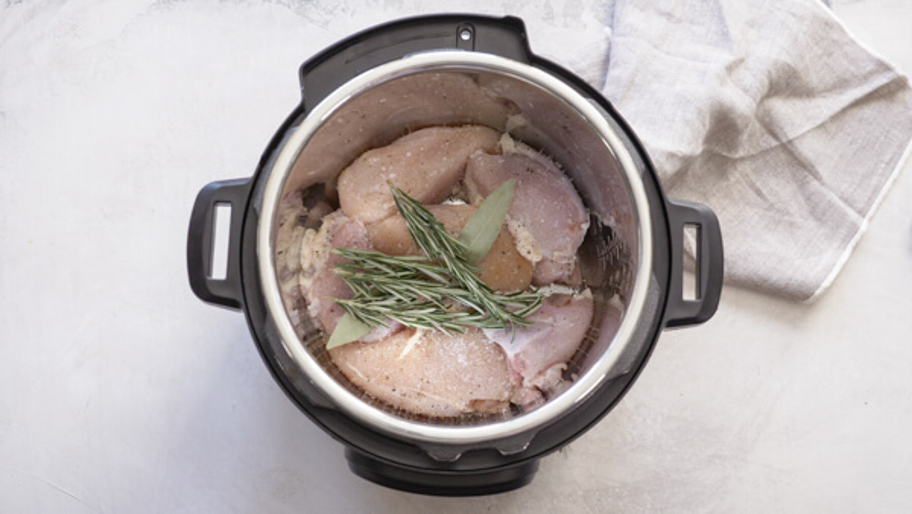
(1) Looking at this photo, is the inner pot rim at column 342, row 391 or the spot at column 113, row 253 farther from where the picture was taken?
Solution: spot at column 113, row 253
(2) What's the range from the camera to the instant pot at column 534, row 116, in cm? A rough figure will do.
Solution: 67
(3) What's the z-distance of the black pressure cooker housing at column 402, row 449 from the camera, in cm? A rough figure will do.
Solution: 63
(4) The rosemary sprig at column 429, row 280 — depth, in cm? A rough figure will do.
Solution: 67
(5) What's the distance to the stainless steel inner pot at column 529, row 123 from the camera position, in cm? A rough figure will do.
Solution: 68
